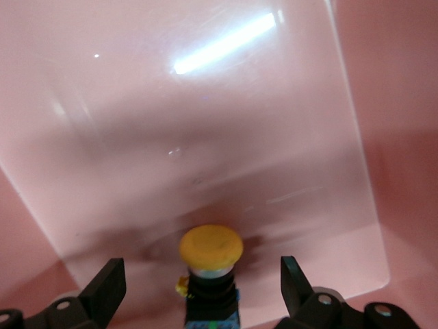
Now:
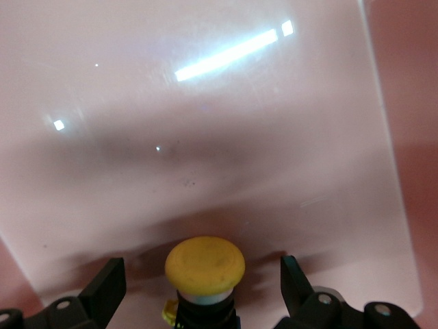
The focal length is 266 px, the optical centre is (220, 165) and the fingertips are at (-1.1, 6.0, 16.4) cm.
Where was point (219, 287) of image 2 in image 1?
[222, 264]
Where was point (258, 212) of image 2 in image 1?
[254, 201]
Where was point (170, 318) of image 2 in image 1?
[183, 290]
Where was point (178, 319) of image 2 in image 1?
[190, 290]
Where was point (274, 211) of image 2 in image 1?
[267, 201]
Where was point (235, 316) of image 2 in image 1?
[235, 288]
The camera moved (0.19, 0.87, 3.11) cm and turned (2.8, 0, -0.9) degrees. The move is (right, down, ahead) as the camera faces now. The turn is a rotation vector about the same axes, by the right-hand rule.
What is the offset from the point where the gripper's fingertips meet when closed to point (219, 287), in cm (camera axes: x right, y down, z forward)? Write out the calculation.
In image 1: (222, 264)
Lens distortion: small
Corrected for the turn = (222, 264) rotated by (-2.8, 0, 0.9) degrees = (220, 279)
Shift in y = 279 − 287 = -8 px, too small to triangulate
Estimated depth ≈ 12.7 cm
Right of the camera = (x − centre x) × depth ÷ focal length = (219 − 220) × 12.7 ÷ 266 = 0.0 cm
Down from the camera = (y − centre y) × depth ÷ focal length = (287 − 165) × 12.7 ÷ 266 = 5.8 cm
Offset = (right, down, depth) − fingertips = (0.0, 5.8, 12.7) − (-1.1, 6.0, 16.4) = (1.1, -0.2, -3.7) cm
Between the fingers? maybe
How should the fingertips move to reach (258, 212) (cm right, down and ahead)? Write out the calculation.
In image 1: (254, 201)
Lens distortion: small
Corrected for the turn = (254, 201) rotated by (-2.8, 0, 0.9) degrees = (254, 215)
Shift in x = 254 − 258 = -4 px, too small to triangulate
Estimated depth ≈ 14.6 cm
Right of the camera = (x − centre x) × depth ÷ focal length = (258 − 220) × 14.6 ÷ 266 = 2.1 cm
Down from the camera = (y − centre y) × depth ÷ focal length = (212 − 165) × 14.6 ÷ 266 = 2.6 cm
Offset = (right, down, depth) − fingertips = (2.1, 2.6, 14.6) − (-1.1, 6.0, 16.4) = (3.2, -3.4, -1.8) cm
Between the fingers? no
